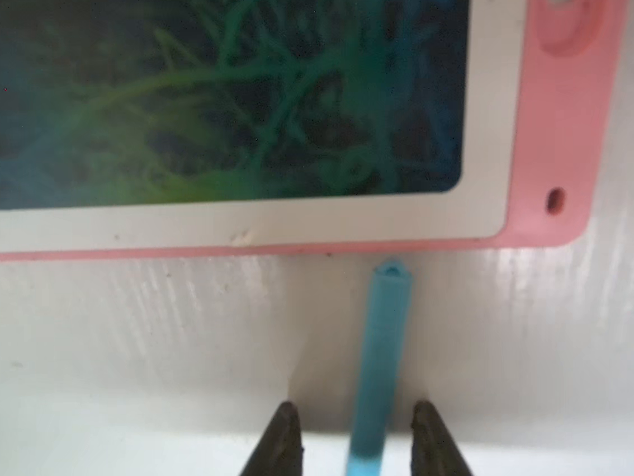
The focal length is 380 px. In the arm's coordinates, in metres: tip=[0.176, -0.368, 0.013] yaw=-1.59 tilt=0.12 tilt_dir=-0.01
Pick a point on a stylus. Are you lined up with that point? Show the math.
Stylus: at (374, 371)
Where the gripper would land: (356, 422)
Offset right in the picture ≈ 0.005 m
Offset up in the picture ≈ 0.017 m
Picture right, in the arm's axes = (cos(yaw), sin(yaw)) = (cos(-1.59), sin(-1.59)) = (-0.019, -1.000)
Picture up, in the arm's axes = (-sin(yaw), cos(yaw)) = (1.000, -0.019)
Move = offset right × picture right + offset up × picture up = 0.005 × (-0.019, -1.000) + 0.017 × (1.000, -0.019) = (0.017, -0.005) m
Target = tip + move = (0.176, -0.368) + (0.017, -0.005) = (0.193, -0.373) m
Distance to move = √(0.017² + (-0.005)²) = 0.018 m
Lined up (within 0.02 m)? 0.018 < 0.02, so yes
